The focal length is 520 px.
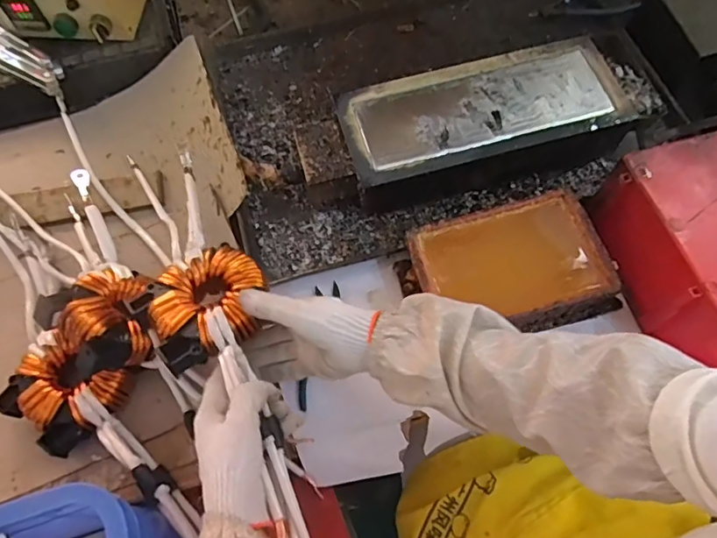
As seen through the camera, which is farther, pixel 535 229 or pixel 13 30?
pixel 13 30

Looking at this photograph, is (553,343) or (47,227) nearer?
(553,343)

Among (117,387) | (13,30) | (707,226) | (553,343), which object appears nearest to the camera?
(553,343)

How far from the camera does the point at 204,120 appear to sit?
69.3 centimetres

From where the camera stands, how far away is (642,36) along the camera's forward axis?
76.5 cm

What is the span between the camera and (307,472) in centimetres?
56.2

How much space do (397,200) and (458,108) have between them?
0.435ft

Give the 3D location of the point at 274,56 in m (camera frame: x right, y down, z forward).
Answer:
(-0.125, -0.317, 0.781)

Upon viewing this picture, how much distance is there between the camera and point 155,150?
0.730 metres

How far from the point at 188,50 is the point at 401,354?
0.540 metres

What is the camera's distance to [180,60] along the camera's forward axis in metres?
0.721

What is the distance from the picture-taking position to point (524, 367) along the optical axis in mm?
390

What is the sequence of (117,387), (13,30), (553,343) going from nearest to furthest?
(553,343) → (117,387) → (13,30)

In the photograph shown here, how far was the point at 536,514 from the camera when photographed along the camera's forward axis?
54.0cm

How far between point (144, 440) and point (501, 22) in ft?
2.495

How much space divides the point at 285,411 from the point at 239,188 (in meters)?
0.294

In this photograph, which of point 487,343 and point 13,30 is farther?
point 13,30

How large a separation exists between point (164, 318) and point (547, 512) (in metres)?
0.438

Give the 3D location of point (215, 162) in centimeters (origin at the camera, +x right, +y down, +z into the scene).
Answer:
(-18.4, -13.7, 67.2)

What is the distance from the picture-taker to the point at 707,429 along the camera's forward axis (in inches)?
11.45

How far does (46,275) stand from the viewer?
63.7 cm

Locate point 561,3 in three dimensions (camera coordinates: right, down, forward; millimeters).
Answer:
(307, -402, 793)

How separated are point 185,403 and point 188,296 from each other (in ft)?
0.394
